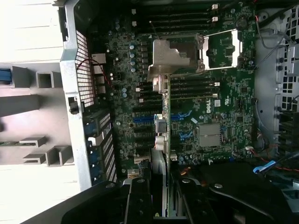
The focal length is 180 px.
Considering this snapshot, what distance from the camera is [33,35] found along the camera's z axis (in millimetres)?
353

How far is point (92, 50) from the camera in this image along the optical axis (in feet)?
1.08

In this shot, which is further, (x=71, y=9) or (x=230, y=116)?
(x=230, y=116)

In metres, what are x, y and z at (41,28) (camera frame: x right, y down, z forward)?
(-0.207, -0.166, 0.351)

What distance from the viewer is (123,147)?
14.72 inches

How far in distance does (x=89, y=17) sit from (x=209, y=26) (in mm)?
212

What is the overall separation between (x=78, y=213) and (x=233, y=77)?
359 mm

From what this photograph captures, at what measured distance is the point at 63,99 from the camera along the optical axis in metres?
0.37

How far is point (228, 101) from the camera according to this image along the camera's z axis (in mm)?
364

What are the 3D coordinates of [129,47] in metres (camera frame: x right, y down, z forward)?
(-0.037, -0.124, 0.341)

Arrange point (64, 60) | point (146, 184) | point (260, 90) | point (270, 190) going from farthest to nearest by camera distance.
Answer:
point (260, 90)
point (270, 190)
point (64, 60)
point (146, 184)

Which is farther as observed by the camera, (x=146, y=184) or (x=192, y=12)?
(x=192, y=12)

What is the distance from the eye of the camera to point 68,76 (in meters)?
0.20

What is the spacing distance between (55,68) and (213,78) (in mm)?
307

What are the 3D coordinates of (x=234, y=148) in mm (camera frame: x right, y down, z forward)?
(177, 71, 380)

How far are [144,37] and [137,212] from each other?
12.69 inches

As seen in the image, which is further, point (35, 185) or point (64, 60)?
point (35, 185)

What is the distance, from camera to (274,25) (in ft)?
1.19

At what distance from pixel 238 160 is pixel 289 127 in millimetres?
113

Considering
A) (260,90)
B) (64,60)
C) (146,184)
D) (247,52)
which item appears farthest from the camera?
(260,90)

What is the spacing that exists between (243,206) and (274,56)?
1.274 feet

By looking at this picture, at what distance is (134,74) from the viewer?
350mm

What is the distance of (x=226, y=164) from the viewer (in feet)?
1.15
